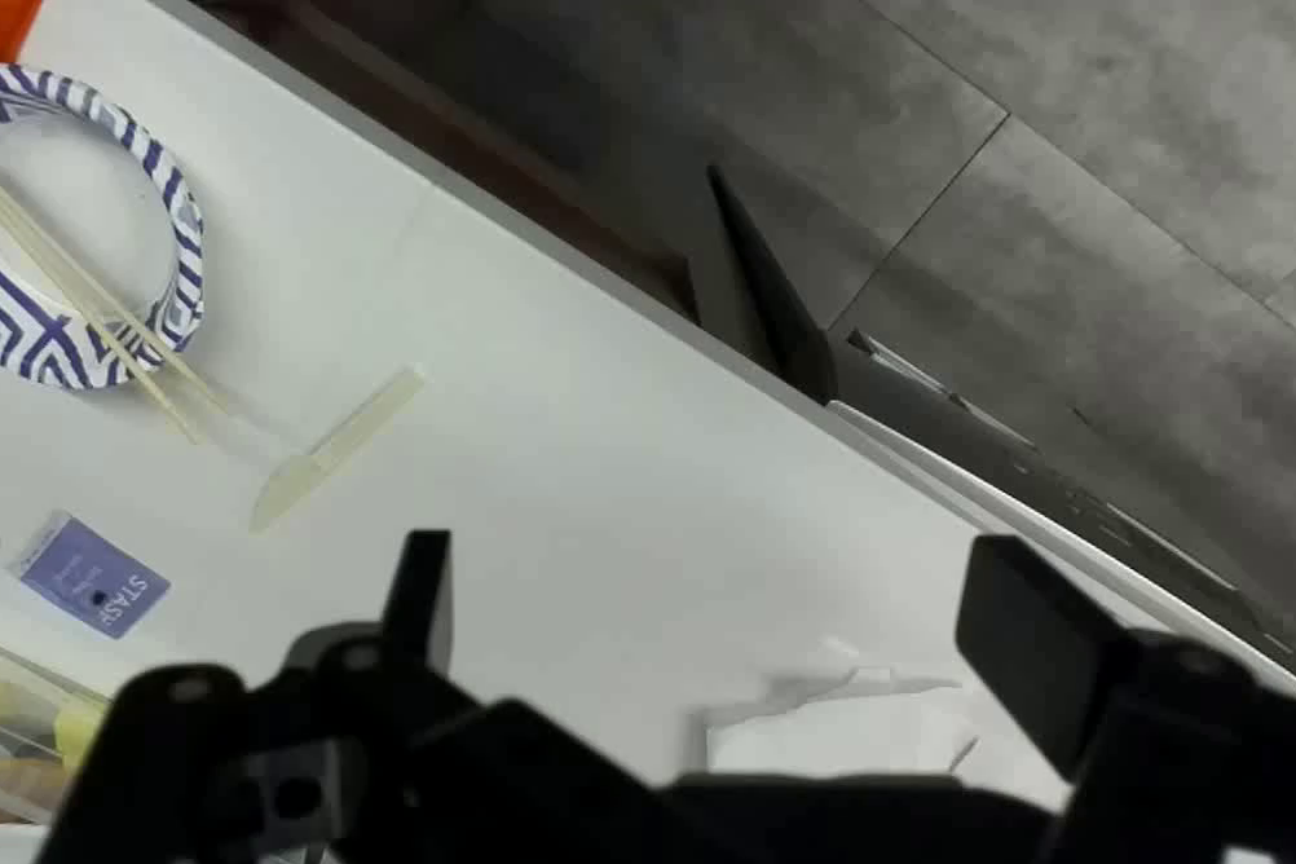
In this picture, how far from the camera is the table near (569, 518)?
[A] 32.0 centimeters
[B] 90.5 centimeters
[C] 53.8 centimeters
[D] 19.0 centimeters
C
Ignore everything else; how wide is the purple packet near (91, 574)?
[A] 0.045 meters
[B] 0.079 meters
B
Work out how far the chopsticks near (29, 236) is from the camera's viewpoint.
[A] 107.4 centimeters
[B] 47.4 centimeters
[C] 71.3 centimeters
B
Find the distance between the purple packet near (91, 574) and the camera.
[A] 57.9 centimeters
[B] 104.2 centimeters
A
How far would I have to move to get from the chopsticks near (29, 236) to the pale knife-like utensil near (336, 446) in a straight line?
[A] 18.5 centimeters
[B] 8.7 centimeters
A
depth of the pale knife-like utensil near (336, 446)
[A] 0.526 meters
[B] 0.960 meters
A
